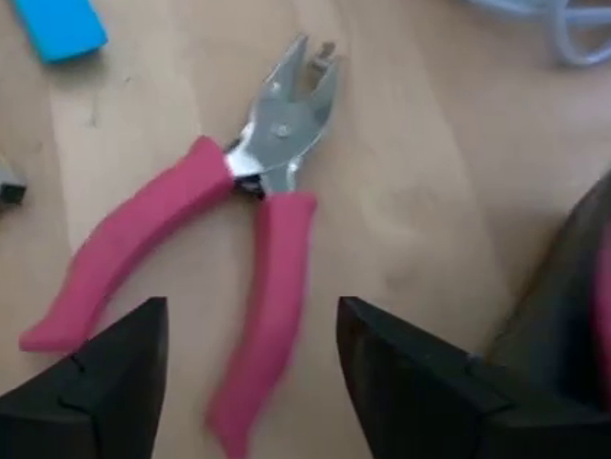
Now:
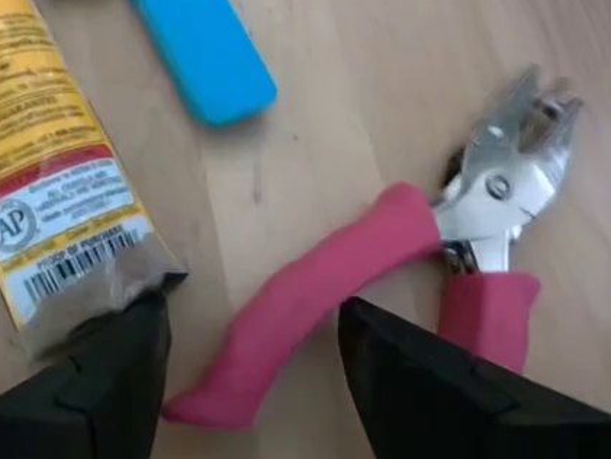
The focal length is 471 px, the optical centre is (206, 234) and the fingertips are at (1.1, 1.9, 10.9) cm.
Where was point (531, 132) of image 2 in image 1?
[305, 85]
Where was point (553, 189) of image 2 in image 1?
[321, 128]
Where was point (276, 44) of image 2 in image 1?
[115, 6]
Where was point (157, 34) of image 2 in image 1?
out of view
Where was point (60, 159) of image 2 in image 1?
out of view
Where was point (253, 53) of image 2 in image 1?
[87, 6]
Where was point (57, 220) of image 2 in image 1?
out of view
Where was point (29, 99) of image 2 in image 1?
out of view
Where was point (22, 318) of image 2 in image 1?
out of view
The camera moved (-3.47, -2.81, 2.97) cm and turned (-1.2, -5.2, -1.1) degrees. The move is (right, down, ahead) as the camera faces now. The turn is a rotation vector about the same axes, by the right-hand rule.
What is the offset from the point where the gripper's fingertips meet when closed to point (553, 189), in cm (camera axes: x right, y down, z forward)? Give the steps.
In image 1: (321, 128)
Lens distortion: small
Without the rotation = (321, 128) rotated by (1.2, 5.2, 1.1) degrees = (370, 117)
Shift in x = 370 - 553 = -183 px
Pixels from centre = 370 - 206 = 164 px
Depth = (focal length * move right - pixels from centre * move ahead) / shift = (471 * (-3.47) - 164 * 2.97) / (-183) = (-1634.37 - 487.08) / (-183) = -2121.45 / (-183) = 11.6 cm
Right of the camera: about 8.7 cm
Down from the camera: about -1.1 cm
Offset = (right, down, depth) - fingertips = (8.7, -1.1, 11.6) - (1.1, 1.9, 10.9) = (7.6, -3.0, 0.7) cm
Is that point where the fingertips would close? no
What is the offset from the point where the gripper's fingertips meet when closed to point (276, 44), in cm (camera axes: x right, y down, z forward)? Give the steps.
In image 1: (115, 6)
Lens distortion: small
Without the rotation = (115, 6) rotated by (1.2, 5.2, 1.1) degrees = (162, -5)
Shift in x = 162 - 276 = -114 px
Pixels from centre = 162 - 206 = -44 px
Depth = (focal length * move right - pixels from centre * move ahead) / shift = (471 * (-3.47) - (-44) * 2.97) / (-114) = (-1634.37 - (-130.68)) / (-114) = -1503.69 / (-114) = 13.2 cm
Right of the camera = (x - centre x) * depth / focal length = (276 - 206) * 13.2 / 471 = 2.0 cm
Down from the camera = (y - centre y) * depth / focal length = (44 - 234) * 13.2 / 471 = -5.3 cm
Offset = (right, down, depth) - fingertips = (2.0, -5.3, 13.2) - (1.1, 1.9, 10.9) = (0.9, -7.2, 2.3) cm
Is that point where the fingertips would close? no
